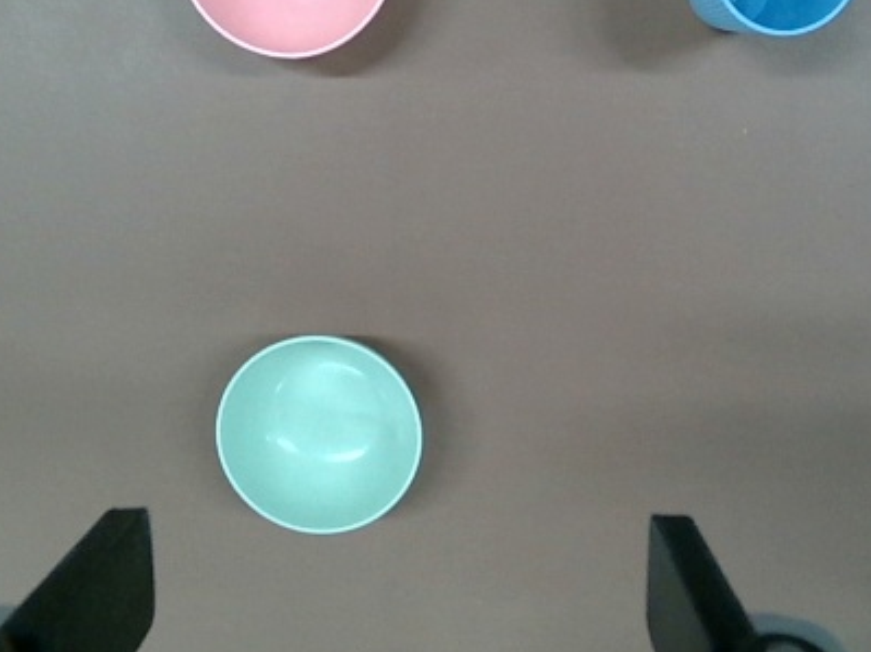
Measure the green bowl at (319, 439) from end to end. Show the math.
Physical size ~ 13.4 cm
Edge pixels: (217, 435), (420, 435)
Apparent size = 420 - 217 = 203 px
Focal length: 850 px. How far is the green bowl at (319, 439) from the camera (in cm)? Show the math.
Distance = focal length * physical size / apparent size = 850 * 13.4 / 203 = 56.1 cm
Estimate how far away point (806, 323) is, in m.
0.592
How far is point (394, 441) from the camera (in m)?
0.583
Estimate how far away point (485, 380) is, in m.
0.600
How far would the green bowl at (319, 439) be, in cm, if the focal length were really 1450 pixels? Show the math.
Distance = focal length * physical size / apparent size = 1450 * 13.4 / 203 = 95.7 cm
